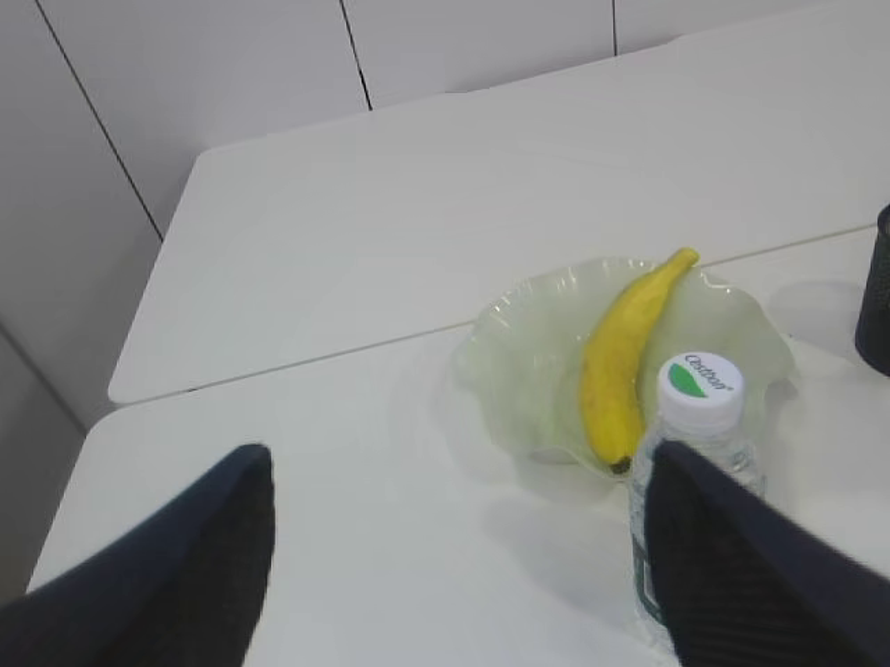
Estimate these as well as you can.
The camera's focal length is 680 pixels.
the plate at pixel x=536, y=355 side relative to gripper (left/right) = Right.
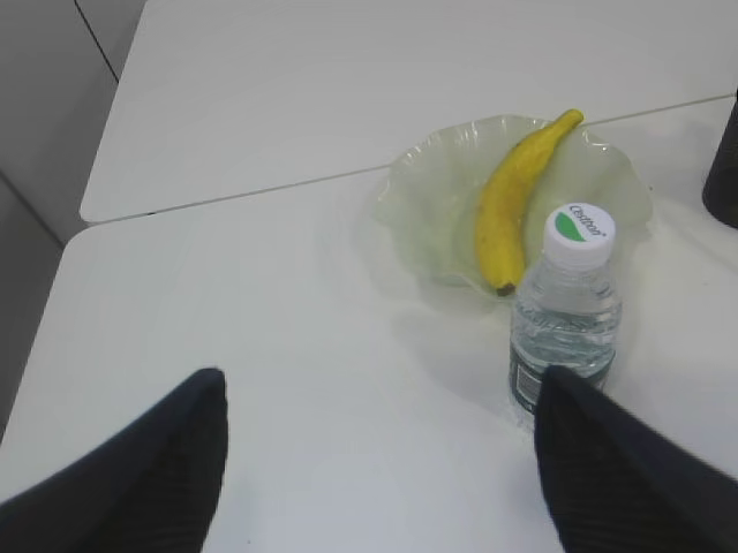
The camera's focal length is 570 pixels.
the bottle at pixel x=569, y=311 side relative to gripper (left/right) = Right.
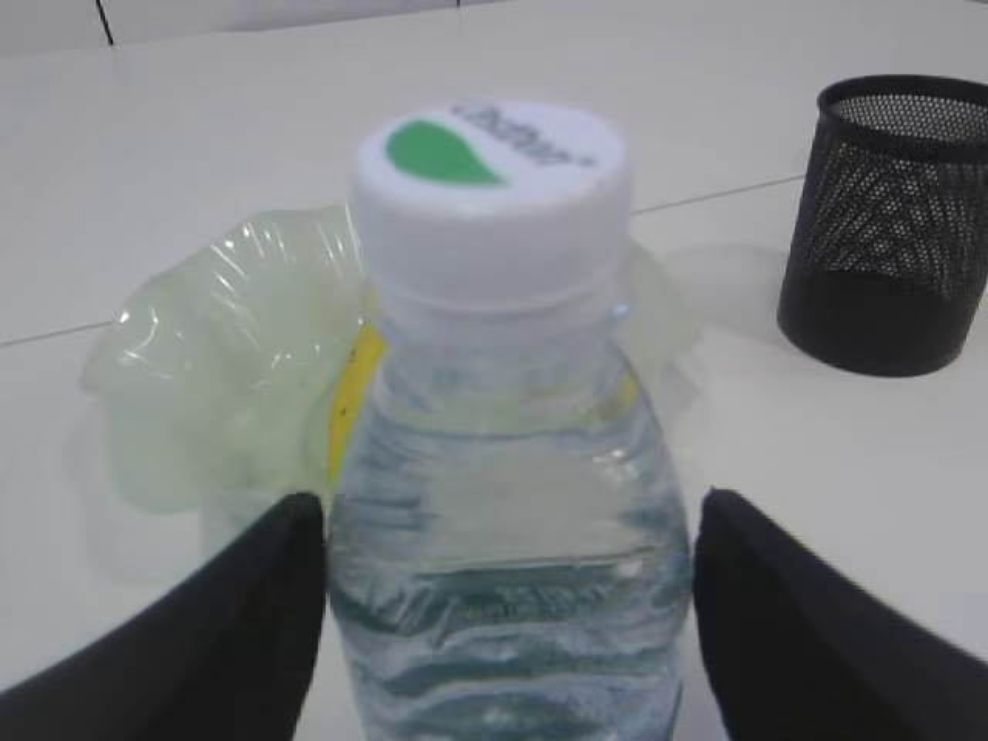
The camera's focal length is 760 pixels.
the pen holder at pixel x=903, y=230 side relative to gripper (left/right) = Right.
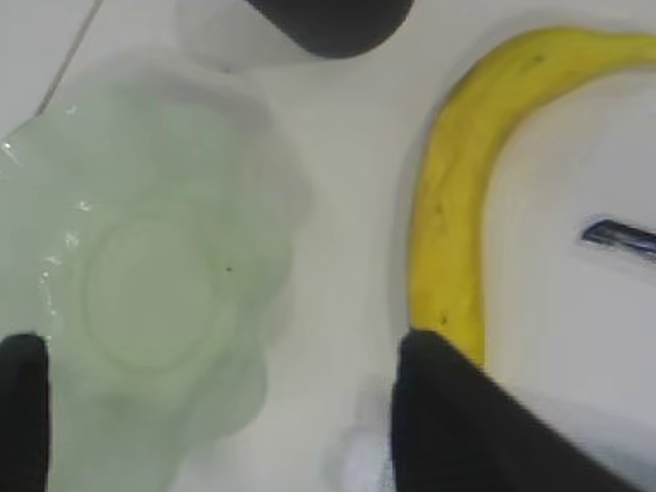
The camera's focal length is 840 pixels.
the plate at pixel x=5, y=285 side relative to gripper (left/right) = Left.
